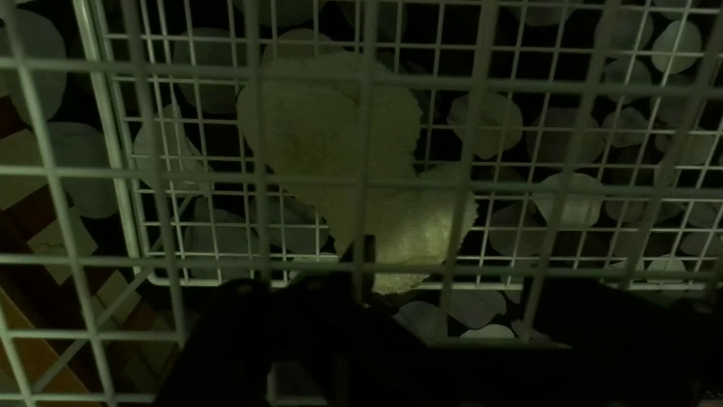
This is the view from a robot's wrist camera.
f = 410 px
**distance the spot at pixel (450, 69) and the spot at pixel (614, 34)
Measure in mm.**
163 mm

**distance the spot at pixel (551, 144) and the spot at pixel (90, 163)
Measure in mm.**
506 mm

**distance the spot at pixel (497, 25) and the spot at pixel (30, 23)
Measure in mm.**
469 mm

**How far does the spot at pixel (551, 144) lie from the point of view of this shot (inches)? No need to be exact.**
18 in

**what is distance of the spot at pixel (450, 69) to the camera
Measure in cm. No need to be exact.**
42 cm

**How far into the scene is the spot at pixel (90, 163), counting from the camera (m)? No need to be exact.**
0.45 m

